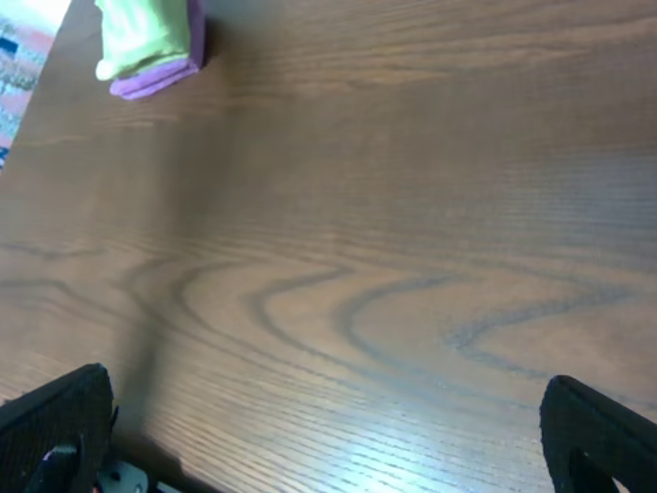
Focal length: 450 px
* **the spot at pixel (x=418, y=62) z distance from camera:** 40.3 cm
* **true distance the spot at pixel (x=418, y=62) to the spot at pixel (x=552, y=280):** 22.9 cm
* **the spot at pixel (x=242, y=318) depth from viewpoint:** 41.8 cm
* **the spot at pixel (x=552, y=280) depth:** 29.3 cm
